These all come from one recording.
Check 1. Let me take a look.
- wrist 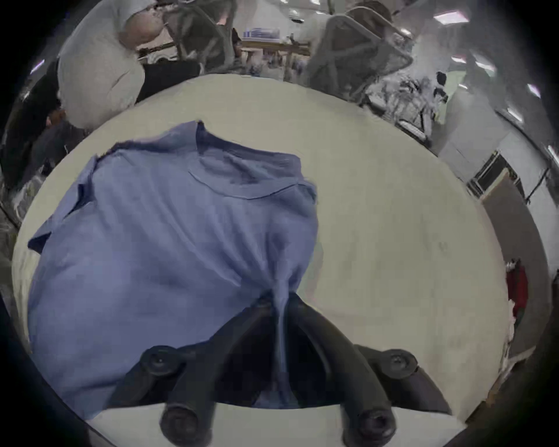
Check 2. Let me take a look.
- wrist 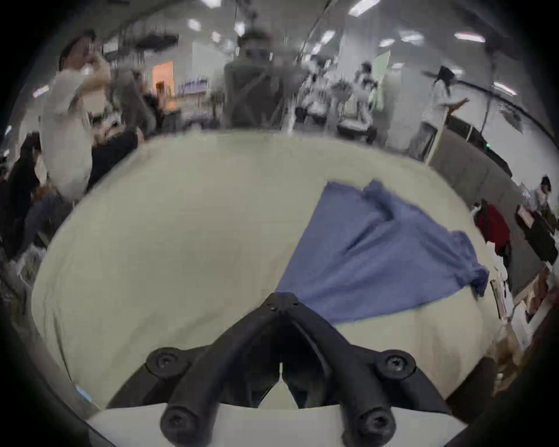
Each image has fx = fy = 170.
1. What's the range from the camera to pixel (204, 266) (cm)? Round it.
26
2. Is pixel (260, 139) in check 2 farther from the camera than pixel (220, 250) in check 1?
Yes.
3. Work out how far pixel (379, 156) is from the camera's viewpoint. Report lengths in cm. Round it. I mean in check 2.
75
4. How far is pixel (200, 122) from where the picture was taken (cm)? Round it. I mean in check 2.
119
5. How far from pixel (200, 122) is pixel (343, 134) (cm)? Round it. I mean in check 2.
233
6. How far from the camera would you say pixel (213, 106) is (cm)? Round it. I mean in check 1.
31
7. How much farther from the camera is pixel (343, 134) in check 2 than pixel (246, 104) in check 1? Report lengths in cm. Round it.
214
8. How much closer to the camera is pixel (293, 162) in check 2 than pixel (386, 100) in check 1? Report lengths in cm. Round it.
172
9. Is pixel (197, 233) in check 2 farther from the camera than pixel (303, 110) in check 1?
No.
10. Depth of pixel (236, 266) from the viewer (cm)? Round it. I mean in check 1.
13
